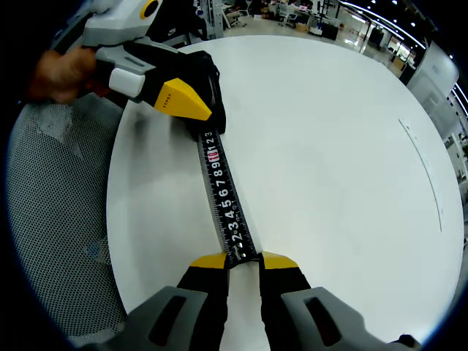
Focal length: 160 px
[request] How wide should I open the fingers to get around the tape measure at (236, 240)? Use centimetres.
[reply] 2.5 centimetres.
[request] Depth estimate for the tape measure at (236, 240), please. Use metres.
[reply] 0.119 metres.
